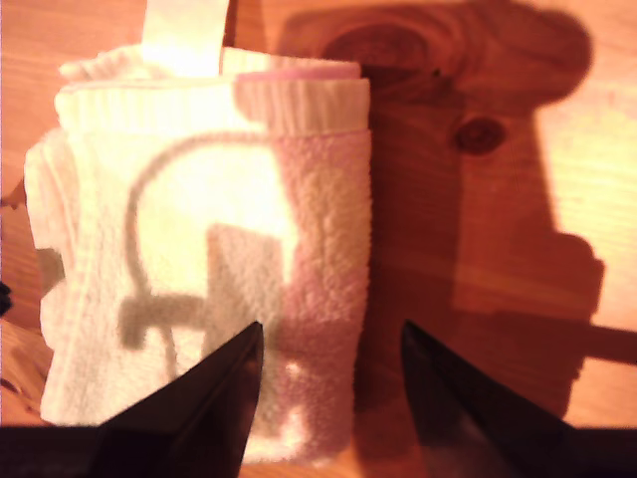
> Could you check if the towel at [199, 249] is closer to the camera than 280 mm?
yep
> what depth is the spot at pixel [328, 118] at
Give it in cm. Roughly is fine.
about 12 cm
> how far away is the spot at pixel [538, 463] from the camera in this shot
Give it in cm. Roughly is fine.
about 6 cm
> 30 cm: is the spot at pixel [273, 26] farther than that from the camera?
nope
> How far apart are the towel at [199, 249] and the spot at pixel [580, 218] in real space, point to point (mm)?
about 115 mm
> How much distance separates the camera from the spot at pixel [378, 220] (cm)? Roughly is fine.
about 15 cm
